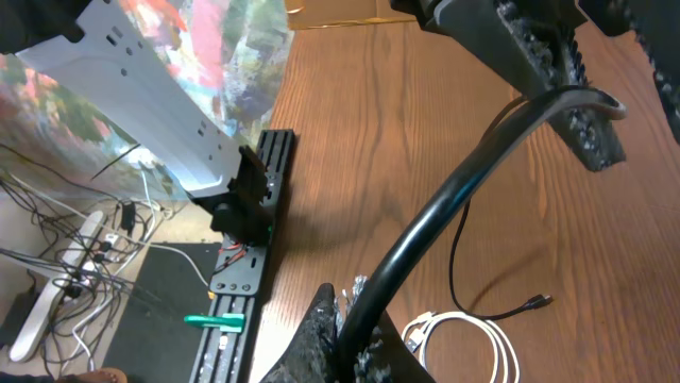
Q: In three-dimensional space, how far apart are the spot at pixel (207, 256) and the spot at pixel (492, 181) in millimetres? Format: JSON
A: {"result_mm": 1257}
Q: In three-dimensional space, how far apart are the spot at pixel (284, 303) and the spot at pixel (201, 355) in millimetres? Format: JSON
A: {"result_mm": 118}
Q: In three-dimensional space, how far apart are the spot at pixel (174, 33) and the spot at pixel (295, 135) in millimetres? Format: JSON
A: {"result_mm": 535}
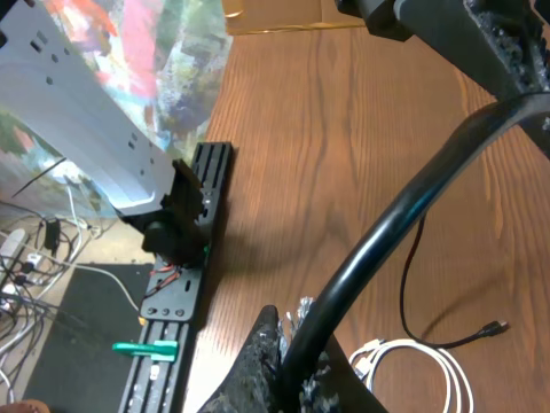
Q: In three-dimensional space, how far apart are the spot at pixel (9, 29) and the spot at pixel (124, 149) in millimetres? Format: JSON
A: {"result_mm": 117}
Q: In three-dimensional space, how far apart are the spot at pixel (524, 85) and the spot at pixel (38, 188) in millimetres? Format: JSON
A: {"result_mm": 1713}
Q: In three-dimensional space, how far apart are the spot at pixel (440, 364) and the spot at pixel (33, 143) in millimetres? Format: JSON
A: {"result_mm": 1383}
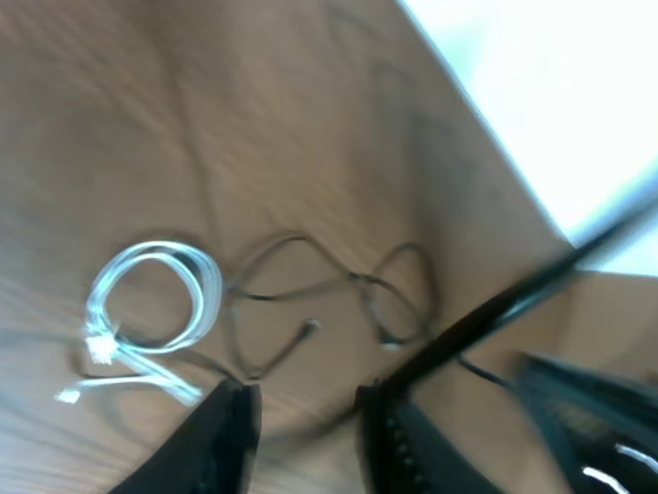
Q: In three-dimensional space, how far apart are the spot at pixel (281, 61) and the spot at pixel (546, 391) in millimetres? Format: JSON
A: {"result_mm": 400}
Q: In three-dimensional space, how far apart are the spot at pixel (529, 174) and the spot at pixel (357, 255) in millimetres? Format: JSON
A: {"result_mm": 432}
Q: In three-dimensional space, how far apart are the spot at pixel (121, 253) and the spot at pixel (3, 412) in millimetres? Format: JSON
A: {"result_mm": 151}
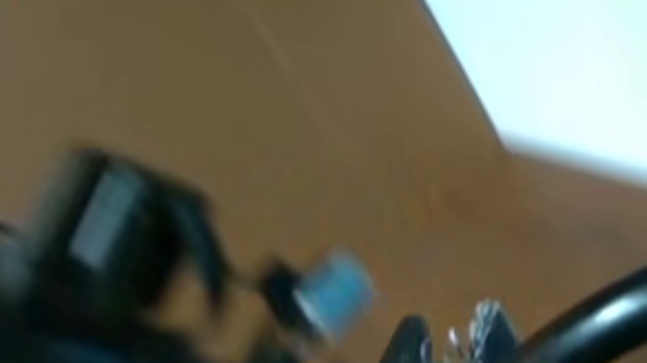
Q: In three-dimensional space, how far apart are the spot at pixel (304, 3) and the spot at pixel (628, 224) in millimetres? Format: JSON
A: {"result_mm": 496}
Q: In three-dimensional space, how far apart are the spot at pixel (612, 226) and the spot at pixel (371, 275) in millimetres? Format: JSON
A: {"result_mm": 356}
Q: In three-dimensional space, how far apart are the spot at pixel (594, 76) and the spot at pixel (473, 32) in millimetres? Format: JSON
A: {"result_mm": 218}
